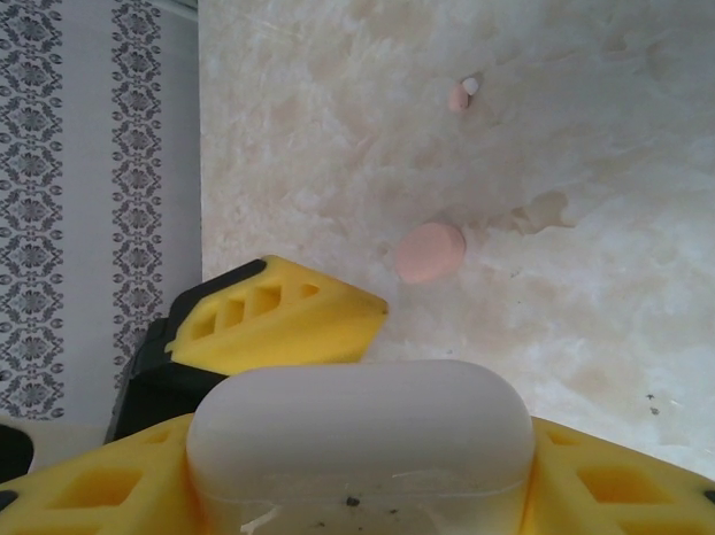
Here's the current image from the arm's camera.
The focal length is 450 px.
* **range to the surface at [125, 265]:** 67 cm
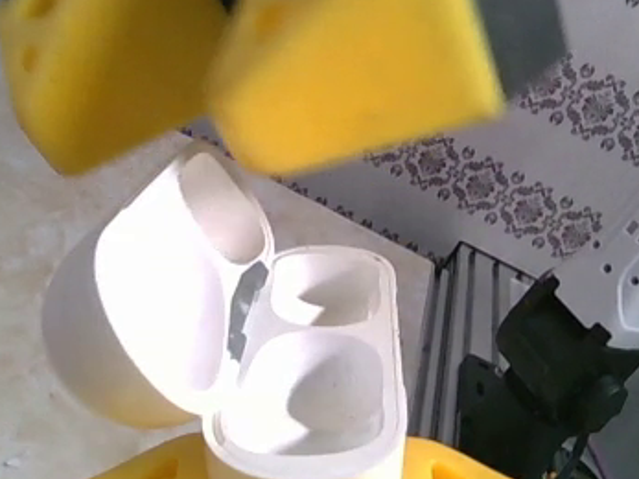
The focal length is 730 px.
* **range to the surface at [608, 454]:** 63 cm
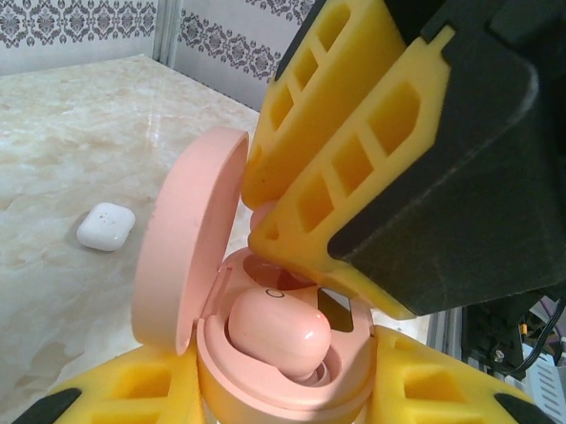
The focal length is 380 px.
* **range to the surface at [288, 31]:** 75 cm
